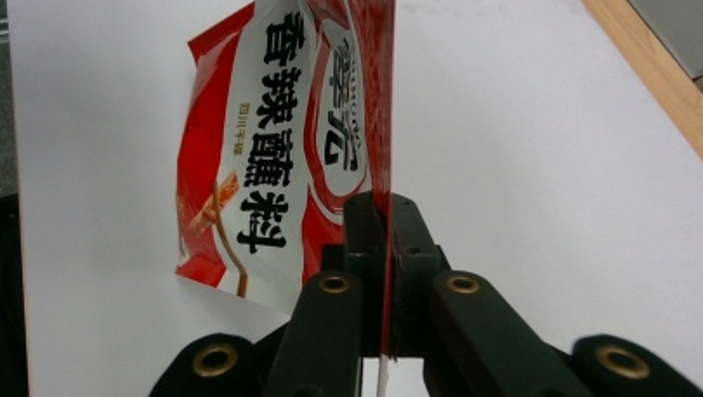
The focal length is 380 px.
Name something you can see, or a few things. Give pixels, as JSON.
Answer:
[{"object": "packet", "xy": [273, 148]}]

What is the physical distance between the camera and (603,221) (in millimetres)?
283

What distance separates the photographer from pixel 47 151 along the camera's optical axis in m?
0.244

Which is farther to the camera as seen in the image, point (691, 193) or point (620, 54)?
point (620, 54)

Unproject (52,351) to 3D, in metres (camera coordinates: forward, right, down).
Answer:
(0.200, -0.162, 0.083)

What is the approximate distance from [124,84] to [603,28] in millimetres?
459

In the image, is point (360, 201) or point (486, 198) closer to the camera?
point (360, 201)

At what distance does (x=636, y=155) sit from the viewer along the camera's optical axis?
0.313 m

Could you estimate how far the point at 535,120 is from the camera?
313mm

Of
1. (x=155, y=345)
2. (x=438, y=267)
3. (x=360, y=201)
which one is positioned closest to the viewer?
(x=438, y=267)

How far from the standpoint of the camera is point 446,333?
0.209 feet

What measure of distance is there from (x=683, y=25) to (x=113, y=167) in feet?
5.165

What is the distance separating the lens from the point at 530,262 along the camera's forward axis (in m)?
0.261

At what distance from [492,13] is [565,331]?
287 millimetres

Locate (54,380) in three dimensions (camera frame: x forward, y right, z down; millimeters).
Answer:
(195, -157, 97)

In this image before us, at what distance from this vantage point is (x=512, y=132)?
305 mm

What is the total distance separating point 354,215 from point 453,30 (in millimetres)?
308

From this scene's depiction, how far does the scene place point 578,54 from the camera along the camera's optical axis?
0.352 meters
